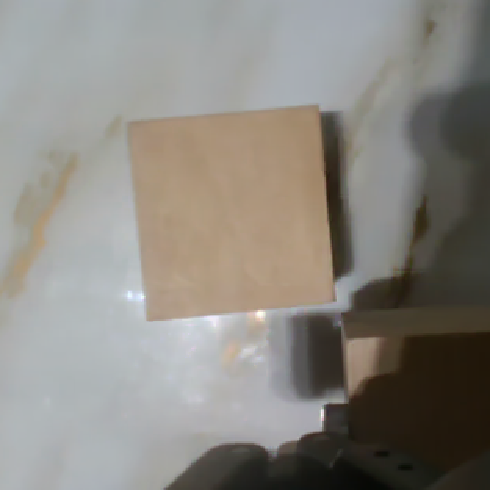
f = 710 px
the block at column 227, row 168 how wide
No need to be exact.
57 mm.

